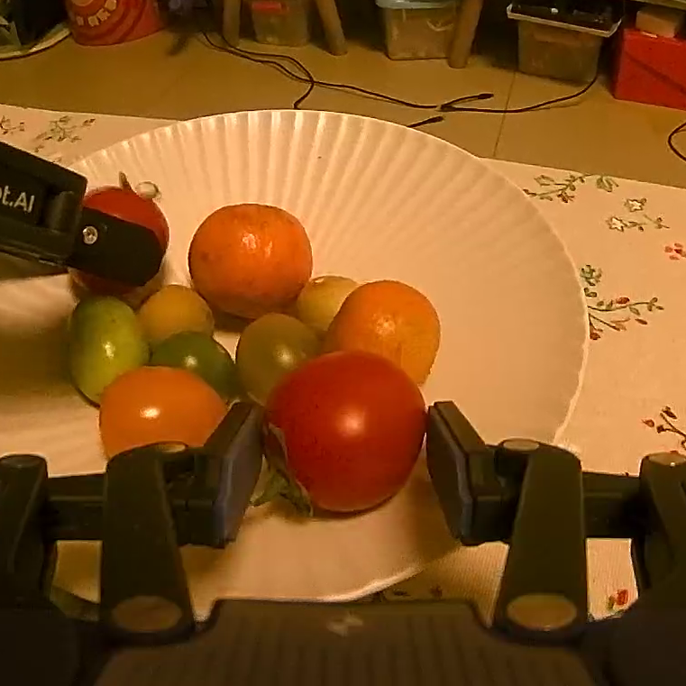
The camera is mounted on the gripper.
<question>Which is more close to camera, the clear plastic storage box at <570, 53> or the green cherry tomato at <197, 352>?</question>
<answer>the green cherry tomato</answer>
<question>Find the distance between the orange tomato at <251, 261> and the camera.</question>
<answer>0.217m</answer>
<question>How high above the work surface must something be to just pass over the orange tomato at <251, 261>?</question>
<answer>0.041m</answer>
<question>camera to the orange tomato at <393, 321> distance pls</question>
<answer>0.183m</answer>
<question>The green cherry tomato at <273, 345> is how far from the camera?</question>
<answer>0.202m</answer>
